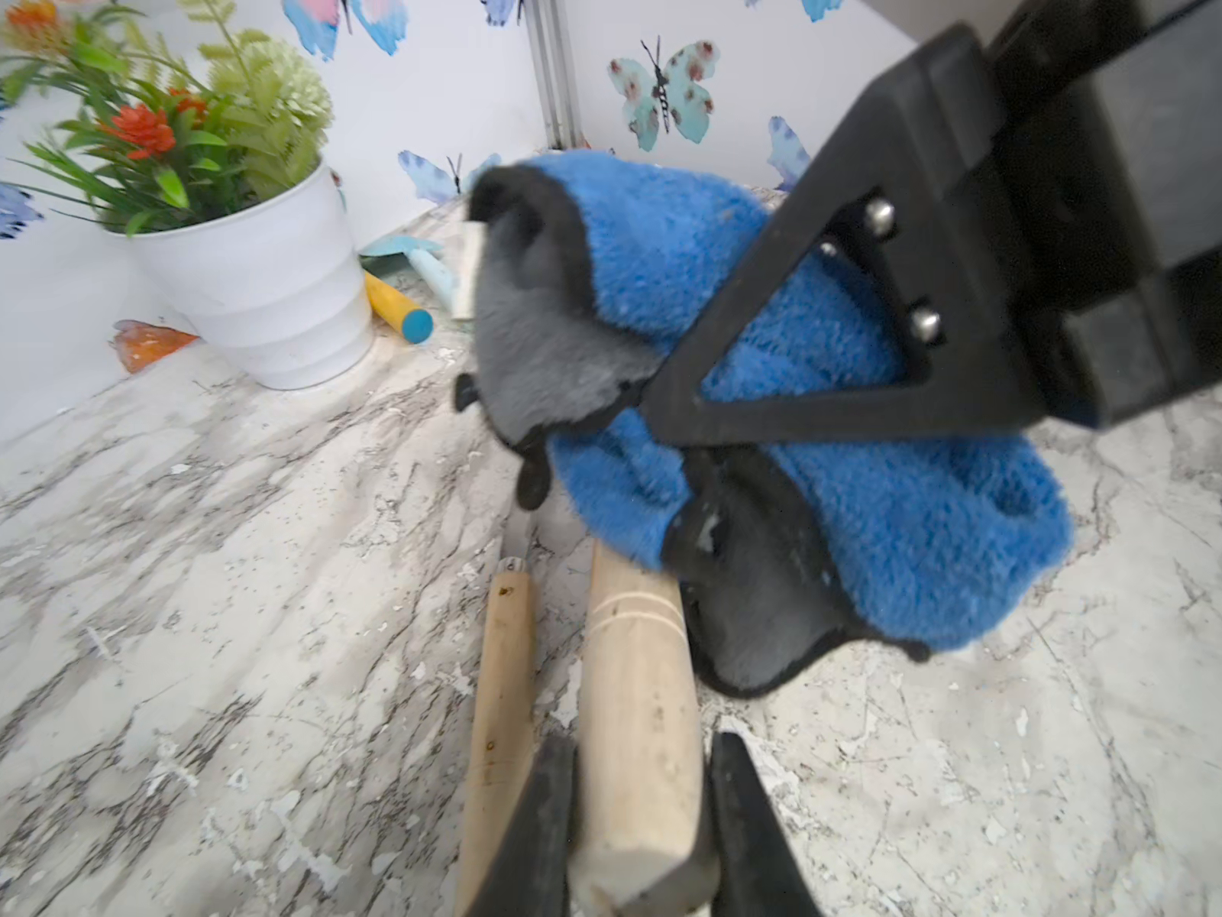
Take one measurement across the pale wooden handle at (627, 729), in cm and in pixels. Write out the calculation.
True span ≈ 1.9 cm
Endpoints: (579, 727), (701, 734)
Apparent span = sqrt((701 - 579)^2 + (734 - 727)^2) = 122 px
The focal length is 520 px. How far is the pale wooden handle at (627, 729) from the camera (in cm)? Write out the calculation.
Distance = focal length * true span / apparent span = 520 * 1.9 / 122 = 8.1 cm
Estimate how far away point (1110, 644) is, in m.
0.208
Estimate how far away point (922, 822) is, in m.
0.177
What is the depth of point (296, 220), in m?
0.299
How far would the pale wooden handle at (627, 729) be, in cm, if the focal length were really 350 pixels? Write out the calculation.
Distance = focal length * true span / apparent span = 350 * 1.9 / 122 = 5.5 cm
